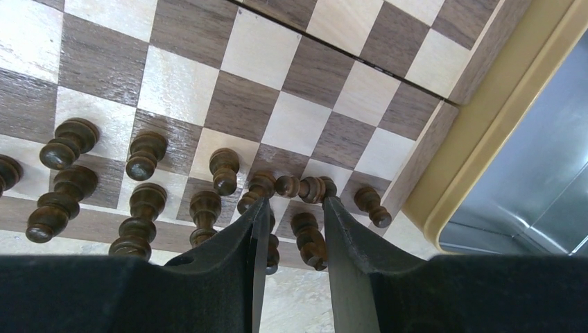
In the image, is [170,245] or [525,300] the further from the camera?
[170,245]

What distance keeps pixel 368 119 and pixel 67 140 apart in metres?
0.144

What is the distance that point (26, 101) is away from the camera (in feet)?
0.416

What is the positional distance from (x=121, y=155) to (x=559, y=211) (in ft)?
1.194

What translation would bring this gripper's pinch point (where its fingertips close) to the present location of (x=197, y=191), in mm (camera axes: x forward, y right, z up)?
(18, -55, 4)

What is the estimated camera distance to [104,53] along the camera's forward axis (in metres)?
0.125

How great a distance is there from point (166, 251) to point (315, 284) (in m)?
0.139

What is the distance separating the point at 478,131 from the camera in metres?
0.177

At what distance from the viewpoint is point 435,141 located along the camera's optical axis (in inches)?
7.50

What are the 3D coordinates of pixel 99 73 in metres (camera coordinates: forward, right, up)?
(0.128, -0.086, 0.042)

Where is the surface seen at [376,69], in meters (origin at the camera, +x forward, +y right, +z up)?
(0.158, 0.041, 0.054)

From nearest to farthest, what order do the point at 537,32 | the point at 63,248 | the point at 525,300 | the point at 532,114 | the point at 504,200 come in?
the point at 525,300 < the point at 537,32 < the point at 63,248 < the point at 532,114 < the point at 504,200

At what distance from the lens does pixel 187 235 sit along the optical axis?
0.181 meters

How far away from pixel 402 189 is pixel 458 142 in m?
0.045

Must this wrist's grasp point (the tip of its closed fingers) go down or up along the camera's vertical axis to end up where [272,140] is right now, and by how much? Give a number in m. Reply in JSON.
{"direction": "up", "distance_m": 0.032}

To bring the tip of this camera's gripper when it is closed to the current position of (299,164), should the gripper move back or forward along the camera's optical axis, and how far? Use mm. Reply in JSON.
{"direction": "forward", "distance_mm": 25}

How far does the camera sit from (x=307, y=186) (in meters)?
0.171

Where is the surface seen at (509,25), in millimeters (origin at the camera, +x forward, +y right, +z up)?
(164, 116, 81)

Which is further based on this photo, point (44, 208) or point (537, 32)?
point (537, 32)

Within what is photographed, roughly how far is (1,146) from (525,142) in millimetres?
337

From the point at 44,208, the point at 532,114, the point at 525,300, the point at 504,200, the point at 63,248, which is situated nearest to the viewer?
the point at 525,300

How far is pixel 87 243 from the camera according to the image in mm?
187

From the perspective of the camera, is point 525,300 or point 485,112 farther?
point 485,112

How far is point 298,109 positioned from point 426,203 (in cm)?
10.7

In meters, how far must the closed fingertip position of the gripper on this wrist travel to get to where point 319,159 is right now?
0.037

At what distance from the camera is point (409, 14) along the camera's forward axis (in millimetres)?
148

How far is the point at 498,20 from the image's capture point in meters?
0.161
